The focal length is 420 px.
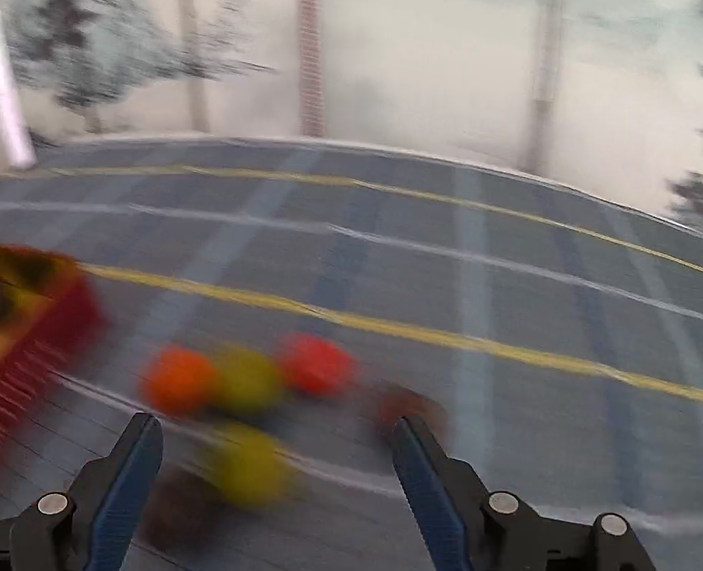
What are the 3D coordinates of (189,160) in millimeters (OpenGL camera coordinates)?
(-210, 171, -506)

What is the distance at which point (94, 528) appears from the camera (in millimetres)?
54

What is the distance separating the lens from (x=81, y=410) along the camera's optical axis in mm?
194

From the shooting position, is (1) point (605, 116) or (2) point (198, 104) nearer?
(1) point (605, 116)

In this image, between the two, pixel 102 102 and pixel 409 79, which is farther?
pixel 102 102

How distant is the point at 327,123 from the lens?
0.889m

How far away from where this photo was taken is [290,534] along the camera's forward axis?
0.157 metres

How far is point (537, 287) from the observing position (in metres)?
0.318

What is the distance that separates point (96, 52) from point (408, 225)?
134.5 centimetres

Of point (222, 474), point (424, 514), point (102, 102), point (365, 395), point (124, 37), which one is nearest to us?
point (424, 514)

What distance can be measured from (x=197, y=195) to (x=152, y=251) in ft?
0.368

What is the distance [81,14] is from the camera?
3.156 ft

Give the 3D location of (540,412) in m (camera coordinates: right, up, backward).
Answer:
(0.115, -0.071, -0.220)

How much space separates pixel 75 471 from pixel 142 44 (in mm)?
1321

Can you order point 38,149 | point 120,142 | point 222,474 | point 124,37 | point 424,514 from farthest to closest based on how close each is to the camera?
point 38,149 → point 124,37 → point 120,142 → point 222,474 → point 424,514

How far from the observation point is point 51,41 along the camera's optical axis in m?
1.030

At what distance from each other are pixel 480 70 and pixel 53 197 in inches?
30.82

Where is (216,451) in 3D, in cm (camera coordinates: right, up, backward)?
(-5.5, -7.0, -15.8)

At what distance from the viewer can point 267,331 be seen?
0.852 feet

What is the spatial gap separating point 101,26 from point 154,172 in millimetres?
1043

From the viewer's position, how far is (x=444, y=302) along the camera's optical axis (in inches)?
11.61

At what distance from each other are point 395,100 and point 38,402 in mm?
831

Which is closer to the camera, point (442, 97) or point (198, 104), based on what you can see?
point (442, 97)
